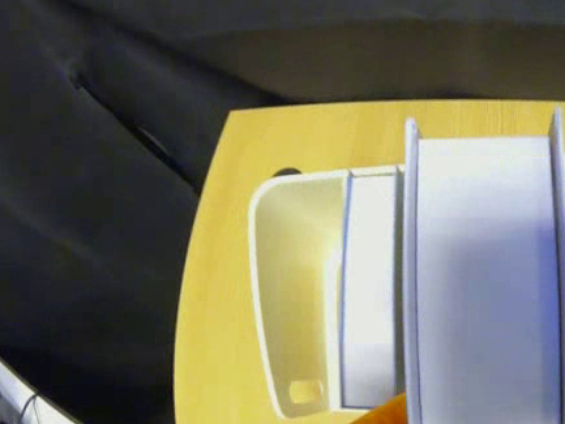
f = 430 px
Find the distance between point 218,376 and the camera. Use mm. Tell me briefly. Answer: The estimated depth of point 218,376 from the camera is 479 mm.
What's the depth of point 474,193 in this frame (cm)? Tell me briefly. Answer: The estimated depth of point 474,193 from the camera is 10.6 cm.
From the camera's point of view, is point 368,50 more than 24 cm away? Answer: Yes
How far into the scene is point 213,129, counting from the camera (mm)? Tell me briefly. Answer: Point 213,129 is at a depth of 753 mm.
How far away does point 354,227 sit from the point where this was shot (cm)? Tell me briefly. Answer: In this image, the depth of point 354,227 is roughly 23.3 cm.
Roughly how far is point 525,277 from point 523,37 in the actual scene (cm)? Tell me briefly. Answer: distance from point 525,277 to point 523,37 is roughly 39.3 cm
